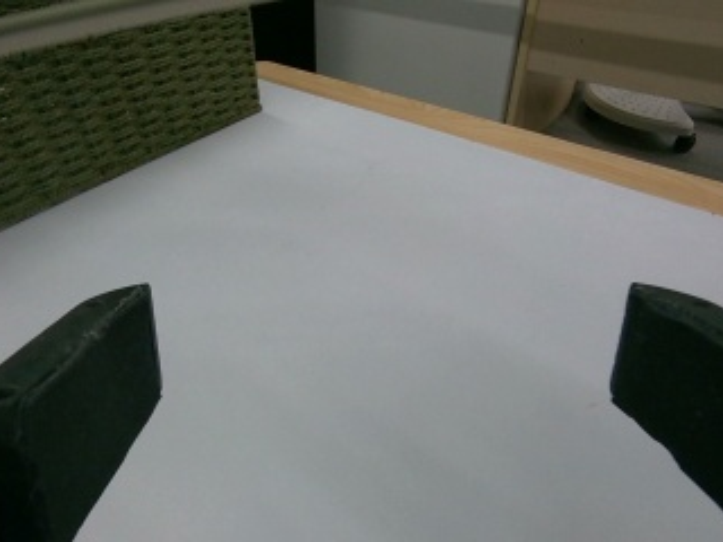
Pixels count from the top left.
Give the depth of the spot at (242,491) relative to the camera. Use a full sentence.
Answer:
Along the camera's viewing axis, the spot at (242,491) is 0.216 m out.
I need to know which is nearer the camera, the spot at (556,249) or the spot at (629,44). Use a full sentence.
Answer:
In the comparison between the spot at (556,249) and the spot at (629,44), the closer to the camera is the spot at (556,249).
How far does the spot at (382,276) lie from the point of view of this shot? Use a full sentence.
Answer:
The estimated depth of the spot at (382,276) from the camera is 0.326 m.
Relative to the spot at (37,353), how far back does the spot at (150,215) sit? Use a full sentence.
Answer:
With the spot at (37,353) set to zero depth, the spot at (150,215) sits at 0.315 m.
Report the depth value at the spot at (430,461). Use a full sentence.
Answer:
Seen from the camera, the spot at (430,461) lies at a depth of 0.228 m.
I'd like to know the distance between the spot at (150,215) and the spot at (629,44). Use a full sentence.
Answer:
Taking depth into account, the spot at (150,215) and the spot at (629,44) are 1.323 m apart.
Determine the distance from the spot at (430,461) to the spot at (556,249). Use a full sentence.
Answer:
The straight-line distance between the spot at (430,461) and the spot at (556,249) is 0.187 m.
